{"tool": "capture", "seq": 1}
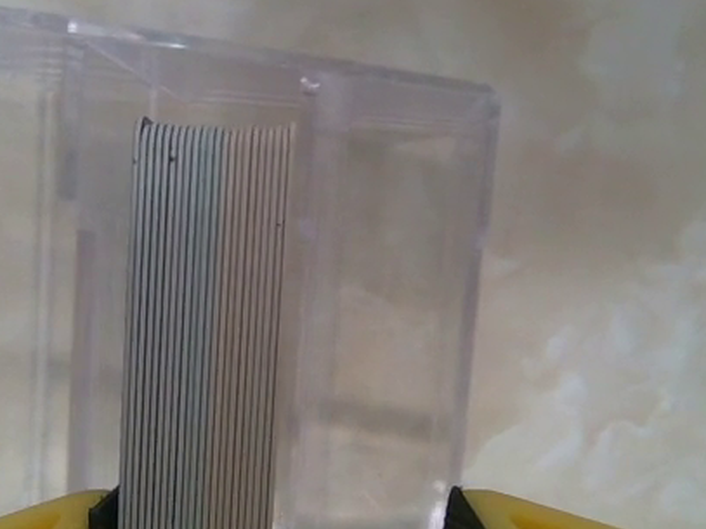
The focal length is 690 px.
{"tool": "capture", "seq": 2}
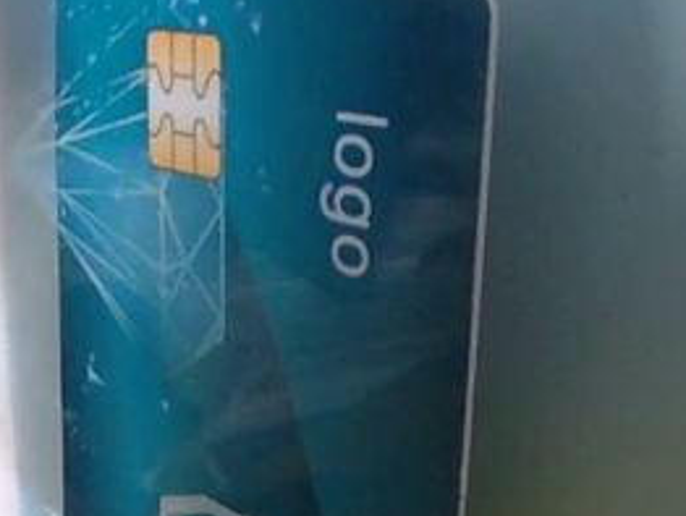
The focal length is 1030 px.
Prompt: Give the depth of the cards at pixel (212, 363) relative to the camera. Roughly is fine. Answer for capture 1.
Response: 8 cm

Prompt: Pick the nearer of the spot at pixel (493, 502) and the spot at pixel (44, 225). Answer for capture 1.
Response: the spot at pixel (493, 502)

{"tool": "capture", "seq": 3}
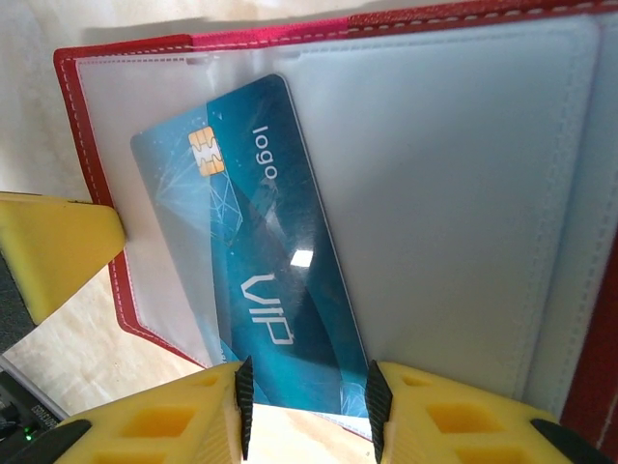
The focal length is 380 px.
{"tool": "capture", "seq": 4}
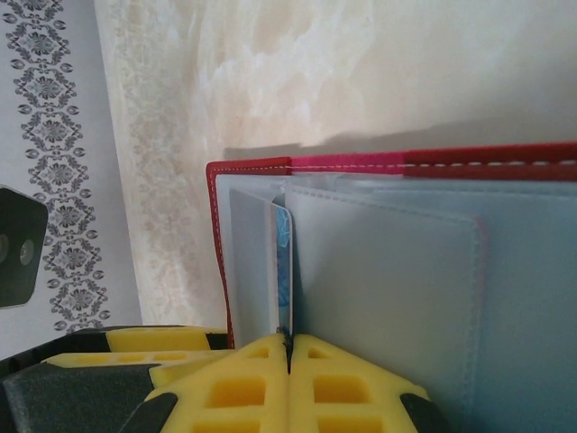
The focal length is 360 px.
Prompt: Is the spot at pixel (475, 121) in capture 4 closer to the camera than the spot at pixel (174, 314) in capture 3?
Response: yes

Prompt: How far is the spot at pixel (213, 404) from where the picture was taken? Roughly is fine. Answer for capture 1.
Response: 8 cm

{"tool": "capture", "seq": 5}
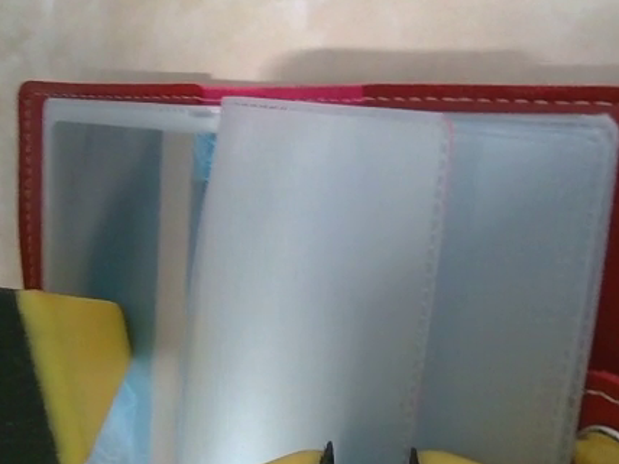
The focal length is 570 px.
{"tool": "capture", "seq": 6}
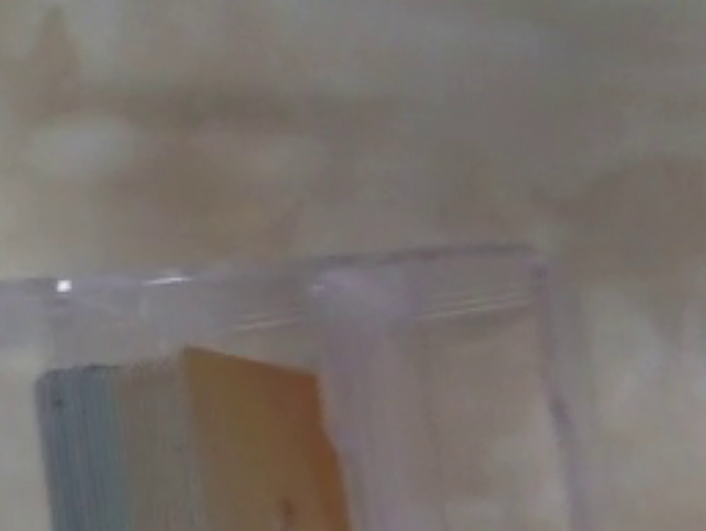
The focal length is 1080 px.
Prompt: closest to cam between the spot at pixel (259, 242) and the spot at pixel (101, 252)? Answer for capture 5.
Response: the spot at pixel (259, 242)

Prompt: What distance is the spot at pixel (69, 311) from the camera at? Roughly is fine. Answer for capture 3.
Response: 21 cm

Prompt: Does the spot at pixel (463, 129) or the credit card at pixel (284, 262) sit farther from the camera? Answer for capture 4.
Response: the credit card at pixel (284, 262)

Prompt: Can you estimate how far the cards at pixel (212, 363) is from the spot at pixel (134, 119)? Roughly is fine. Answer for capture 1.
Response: 8 cm

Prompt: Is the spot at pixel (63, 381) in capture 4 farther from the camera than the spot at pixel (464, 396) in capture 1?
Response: no

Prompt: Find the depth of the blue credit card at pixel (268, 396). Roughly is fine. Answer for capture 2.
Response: 8 cm

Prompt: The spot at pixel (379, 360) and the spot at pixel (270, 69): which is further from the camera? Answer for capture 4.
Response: the spot at pixel (270, 69)

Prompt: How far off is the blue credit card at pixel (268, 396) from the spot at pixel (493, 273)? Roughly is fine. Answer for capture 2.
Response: 2 cm

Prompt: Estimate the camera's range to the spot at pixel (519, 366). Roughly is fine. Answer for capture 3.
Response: 8 cm

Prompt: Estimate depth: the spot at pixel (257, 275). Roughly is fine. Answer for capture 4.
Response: 12 cm

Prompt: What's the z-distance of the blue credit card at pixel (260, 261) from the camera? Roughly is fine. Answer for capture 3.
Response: 9 cm

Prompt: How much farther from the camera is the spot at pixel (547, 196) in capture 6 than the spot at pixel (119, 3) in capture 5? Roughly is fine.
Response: 6 cm

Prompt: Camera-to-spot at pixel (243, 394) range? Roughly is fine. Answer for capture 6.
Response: 15 cm

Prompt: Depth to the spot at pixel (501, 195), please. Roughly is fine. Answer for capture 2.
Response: 9 cm

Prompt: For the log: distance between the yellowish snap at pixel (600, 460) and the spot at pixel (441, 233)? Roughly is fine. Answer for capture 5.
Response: 4 cm

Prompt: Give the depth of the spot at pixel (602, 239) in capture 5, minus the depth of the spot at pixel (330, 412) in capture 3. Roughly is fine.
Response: -2 cm

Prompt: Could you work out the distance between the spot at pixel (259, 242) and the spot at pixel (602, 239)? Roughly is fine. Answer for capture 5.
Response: 6 cm

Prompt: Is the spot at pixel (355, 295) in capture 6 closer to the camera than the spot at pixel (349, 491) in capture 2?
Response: no

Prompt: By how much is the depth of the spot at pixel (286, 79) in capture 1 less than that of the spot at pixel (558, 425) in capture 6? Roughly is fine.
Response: 5 cm

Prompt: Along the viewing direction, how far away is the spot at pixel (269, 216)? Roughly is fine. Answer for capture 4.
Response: 11 cm

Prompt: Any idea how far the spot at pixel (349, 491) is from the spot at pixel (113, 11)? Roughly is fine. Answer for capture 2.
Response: 4 cm

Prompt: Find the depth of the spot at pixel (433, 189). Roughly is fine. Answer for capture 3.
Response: 7 cm

